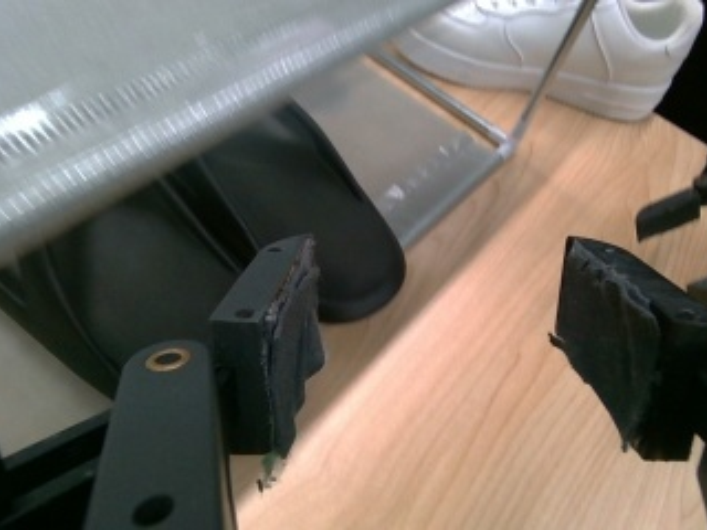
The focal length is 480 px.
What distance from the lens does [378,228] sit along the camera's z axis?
1.003ft

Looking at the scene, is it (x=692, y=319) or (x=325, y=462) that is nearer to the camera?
(x=692, y=319)

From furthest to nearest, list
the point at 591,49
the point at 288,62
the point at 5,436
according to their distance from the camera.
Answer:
the point at 591,49 > the point at 5,436 > the point at 288,62

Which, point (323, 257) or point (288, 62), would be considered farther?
point (323, 257)

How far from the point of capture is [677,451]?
7.3 cm

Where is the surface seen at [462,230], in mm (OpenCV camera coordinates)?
(83, -26, 358)

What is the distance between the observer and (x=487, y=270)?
34.1cm

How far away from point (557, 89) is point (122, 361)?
42.5cm

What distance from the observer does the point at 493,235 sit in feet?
1.18

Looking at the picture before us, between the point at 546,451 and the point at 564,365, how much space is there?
60mm

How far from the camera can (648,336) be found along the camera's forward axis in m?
0.07

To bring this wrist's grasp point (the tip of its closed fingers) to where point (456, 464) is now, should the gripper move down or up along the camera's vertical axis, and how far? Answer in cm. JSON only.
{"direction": "down", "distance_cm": 10.6}

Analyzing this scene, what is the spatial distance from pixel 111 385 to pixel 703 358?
9.90 inches

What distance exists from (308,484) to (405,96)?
0.32 m

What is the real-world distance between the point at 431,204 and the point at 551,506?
0.21 meters

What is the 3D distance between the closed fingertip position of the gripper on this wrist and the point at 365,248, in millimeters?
185

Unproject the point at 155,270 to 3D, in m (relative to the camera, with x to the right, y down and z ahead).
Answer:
(-0.108, 0.003, 0.272)

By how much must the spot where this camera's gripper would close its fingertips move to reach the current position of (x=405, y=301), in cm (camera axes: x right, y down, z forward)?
(1.7, 1.7, 20.8)

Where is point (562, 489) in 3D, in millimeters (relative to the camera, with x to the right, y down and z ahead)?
(121, 129, 266)

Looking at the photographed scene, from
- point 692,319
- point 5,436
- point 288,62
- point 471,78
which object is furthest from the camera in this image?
point 471,78

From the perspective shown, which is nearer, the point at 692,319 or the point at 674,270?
the point at 692,319

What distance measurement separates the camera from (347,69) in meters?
0.43

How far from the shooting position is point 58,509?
6.3cm

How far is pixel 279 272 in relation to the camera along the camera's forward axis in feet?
0.30

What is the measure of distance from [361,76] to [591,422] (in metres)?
0.34

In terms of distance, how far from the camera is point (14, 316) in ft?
0.89

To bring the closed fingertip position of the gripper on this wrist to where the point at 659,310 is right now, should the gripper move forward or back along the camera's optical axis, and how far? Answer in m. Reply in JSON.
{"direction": "back", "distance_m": 0.042}
